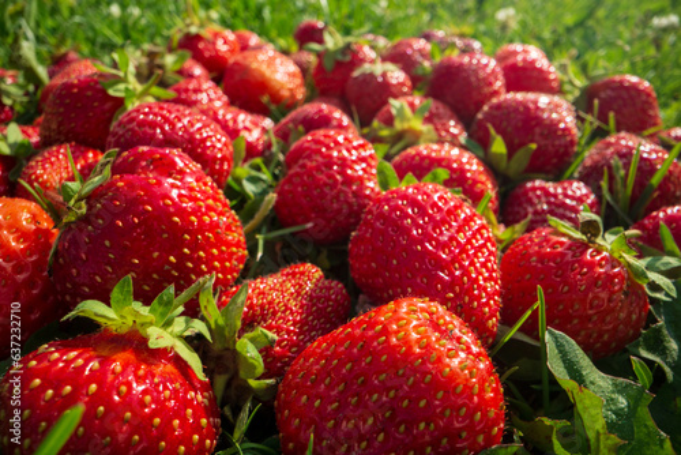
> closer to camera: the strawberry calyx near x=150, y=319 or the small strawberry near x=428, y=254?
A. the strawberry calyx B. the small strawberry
A
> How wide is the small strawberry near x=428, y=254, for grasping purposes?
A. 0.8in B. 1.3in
B
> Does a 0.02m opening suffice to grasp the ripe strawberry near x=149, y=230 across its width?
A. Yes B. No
B
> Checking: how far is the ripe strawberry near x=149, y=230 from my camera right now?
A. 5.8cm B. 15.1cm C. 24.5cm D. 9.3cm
B
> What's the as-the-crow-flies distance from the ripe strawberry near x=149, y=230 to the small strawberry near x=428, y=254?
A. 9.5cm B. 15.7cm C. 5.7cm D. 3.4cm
C
